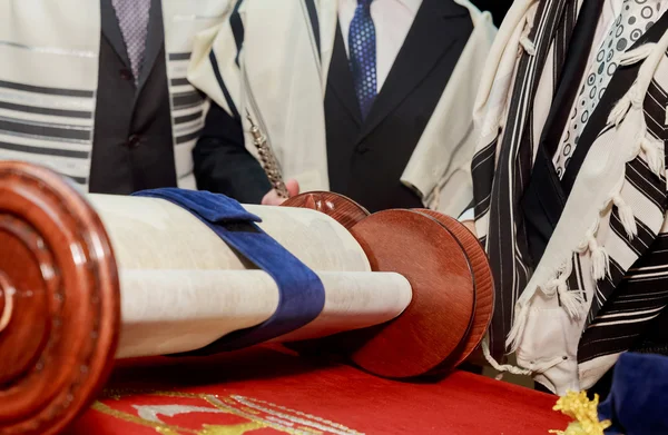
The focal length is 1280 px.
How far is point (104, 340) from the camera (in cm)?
134.8
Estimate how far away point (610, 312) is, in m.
1.88
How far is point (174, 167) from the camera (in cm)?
250.1
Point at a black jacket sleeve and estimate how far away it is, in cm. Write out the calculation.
Location: (227, 160)
Edge pixels: (206, 117), (248, 203)
Size in the image = sqrt((248 - 206)^2 + (203 - 117)^2) = 96 px
Physical size ≈ 18.4 cm
Distance = focal length * physical size / size in the image = 1280 * 18.4 / 96 = 245.3 cm
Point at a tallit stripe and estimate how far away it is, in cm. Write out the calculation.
Location: (223, 86)
Edge pixels: (209, 52), (237, 119)
Size in the image = sqrt((237 - 209)^2 + (119 - 52)^2) = 73 px
Physical size ≈ 14.0 cm
Distance = focal length * physical size / size in the image = 1280 * 14.0 / 73 = 245.5 cm
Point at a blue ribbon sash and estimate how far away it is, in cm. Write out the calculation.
Location: (263, 257)
Edge pixels: (176, 188), (298, 326)
Size in the image = sqrt((298 - 176)^2 + (326 - 188)^2) = 184 px
Physical size ≈ 23.5 cm
Distance = focal length * physical size / size in the image = 1280 * 23.5 / 184 = 163.5 cm
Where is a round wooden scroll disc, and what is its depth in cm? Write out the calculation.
Location: (428, 302)
Edge pixels: (412, 375), (416, 213)
Size in the image = sqrt((416 - 412)^2 + (375 - 213)^2) = 162 px
Physical size ≈ 23.1 cm
Distance = focal length * physical size / size in the image = 1280 * 23.1 / 162 = 182.5 cm
